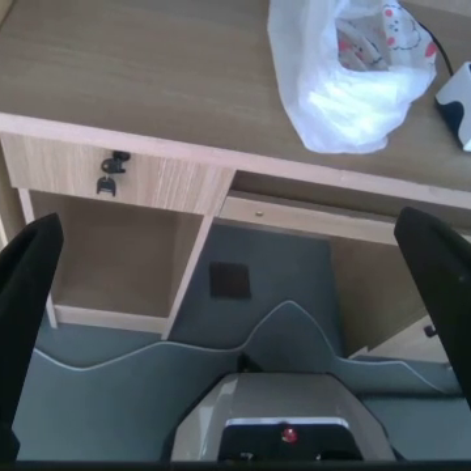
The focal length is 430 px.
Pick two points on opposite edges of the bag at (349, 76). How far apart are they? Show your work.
True span ≈ 16.5 cm
Edges: (278, 76), (433, 76)
Apparent span = 433 - 278 = 155 px
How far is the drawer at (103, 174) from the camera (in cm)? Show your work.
True span ≈ 26.8 cm
Edges: (7, 159), (226, 193)
Apparent span = √((226 - 7)² + (193 - 159)²) = 222 px
Distance = focal length × true span / apparent span = 430 × 26.8 / 222 = 51.9 cm
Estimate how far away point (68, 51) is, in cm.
50.8
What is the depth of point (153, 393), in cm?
92.9
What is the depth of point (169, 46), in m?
0.551
